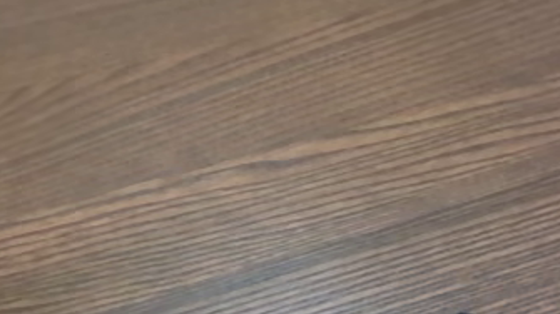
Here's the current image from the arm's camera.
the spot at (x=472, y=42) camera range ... 42.9 cm
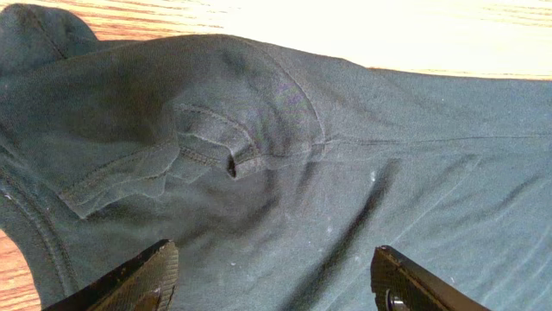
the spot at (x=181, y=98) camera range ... 15.5 cm
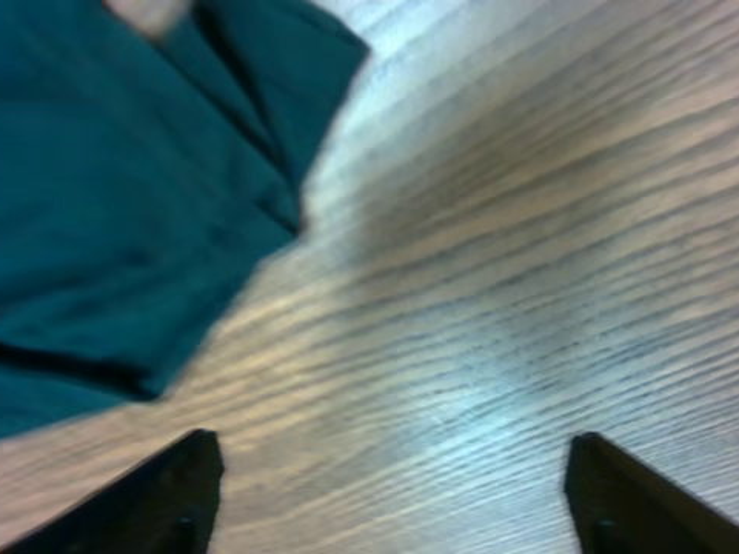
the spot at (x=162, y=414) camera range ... 21.8 cm
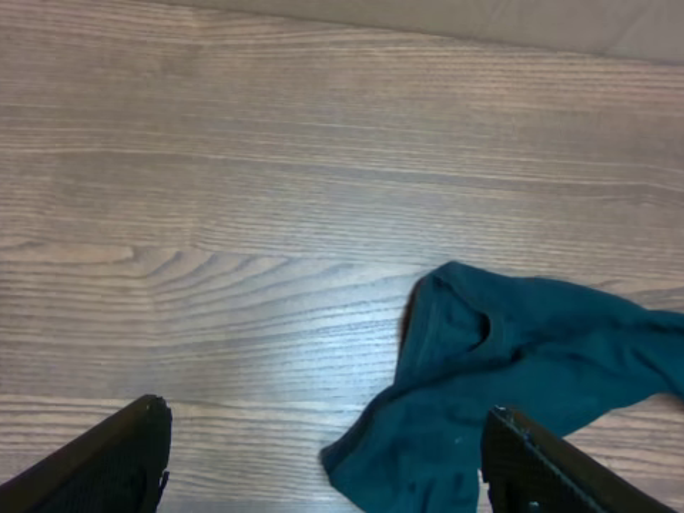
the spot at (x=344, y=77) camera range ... 46.3 cm
